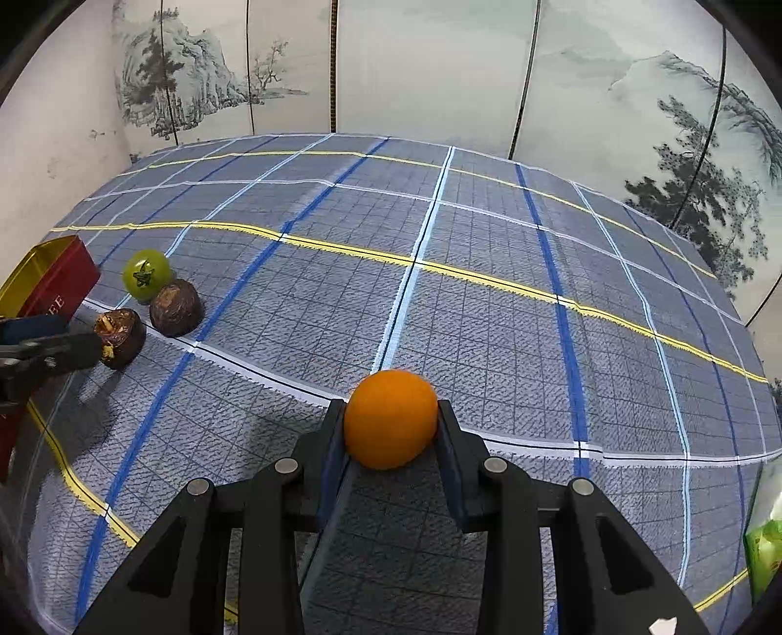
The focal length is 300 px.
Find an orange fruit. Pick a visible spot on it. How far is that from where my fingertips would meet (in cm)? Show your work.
Where the fingertips would meet: pixel (391, 413), depth: about 12.9 cm
Orange fruit: pixel (389, 422), depth: about 9.8 cm
Ahead = object depth - fingertip depth = 9.8 - 12.9 = -3.1 cm
Right of the fingertips: about -0.1 cm
Down from the fingertips: about -0.6 cm
Straight-line distance = sqrt(ahead^2 + right^2 + down^2) = sqrt((-3.1)^2 + (-0.1)^2 + (-0.6)^2) = 3.2 cm
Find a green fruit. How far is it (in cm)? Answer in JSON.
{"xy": [147, 272], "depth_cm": 14.8}
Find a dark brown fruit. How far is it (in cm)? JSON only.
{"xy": [175, 309], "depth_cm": 13.9}
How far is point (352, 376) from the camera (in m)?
0.141
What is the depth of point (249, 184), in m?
0.286
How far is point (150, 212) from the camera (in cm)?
25.7
